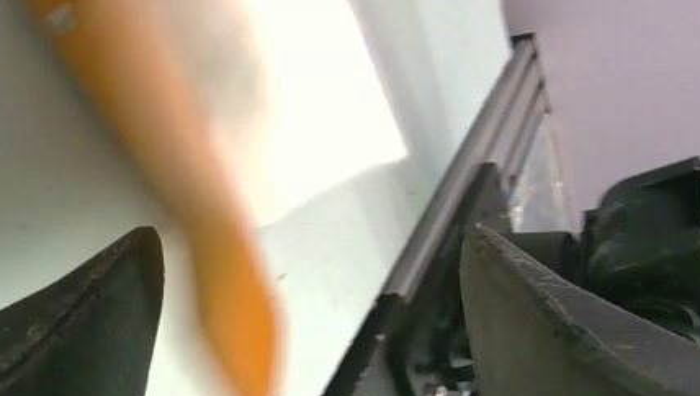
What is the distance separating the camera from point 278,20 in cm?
17.2

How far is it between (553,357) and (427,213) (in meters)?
0.315

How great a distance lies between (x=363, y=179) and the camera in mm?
338

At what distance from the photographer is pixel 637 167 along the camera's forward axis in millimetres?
688

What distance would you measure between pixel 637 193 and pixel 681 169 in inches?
0.95

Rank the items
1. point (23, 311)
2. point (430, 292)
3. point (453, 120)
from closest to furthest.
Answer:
point (23, 311) → point (430, 292) → point (453, 120)

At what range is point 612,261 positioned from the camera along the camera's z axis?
343 mm

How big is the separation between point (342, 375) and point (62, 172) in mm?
168

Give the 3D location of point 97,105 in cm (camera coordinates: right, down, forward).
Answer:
(-7.1, -2.6, 19.3)

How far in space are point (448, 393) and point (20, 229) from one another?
0.268 meters

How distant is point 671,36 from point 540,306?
0.590 metres

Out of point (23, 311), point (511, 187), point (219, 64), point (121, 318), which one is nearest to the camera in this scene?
point (23, 311)

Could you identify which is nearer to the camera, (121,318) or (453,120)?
(121,318)

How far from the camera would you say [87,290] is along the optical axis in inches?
4.12

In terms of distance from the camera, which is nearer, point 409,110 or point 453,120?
point 409,110

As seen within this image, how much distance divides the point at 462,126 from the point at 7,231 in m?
0.342

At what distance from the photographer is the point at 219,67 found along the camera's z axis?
0.169 m

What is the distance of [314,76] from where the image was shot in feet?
0.592

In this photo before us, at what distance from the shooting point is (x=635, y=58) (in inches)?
24.83

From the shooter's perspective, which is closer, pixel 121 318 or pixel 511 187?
pixel 121 318

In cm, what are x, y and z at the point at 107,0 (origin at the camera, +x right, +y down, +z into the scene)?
(-5.7, -4.6, 16.0)

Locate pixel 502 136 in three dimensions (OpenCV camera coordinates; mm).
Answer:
(114, -47, 533)

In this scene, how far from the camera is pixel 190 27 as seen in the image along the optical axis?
16.5 cm
